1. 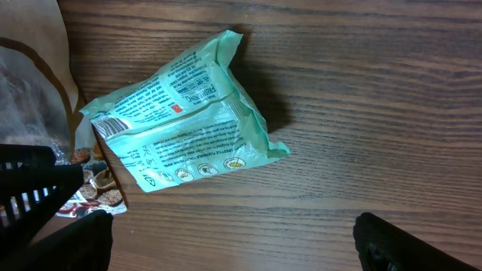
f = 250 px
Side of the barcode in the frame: left.
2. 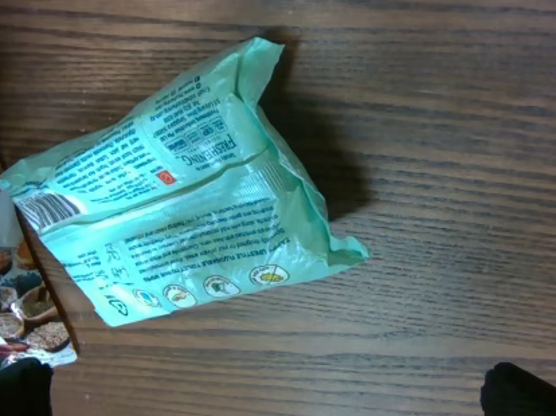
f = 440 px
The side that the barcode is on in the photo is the left.
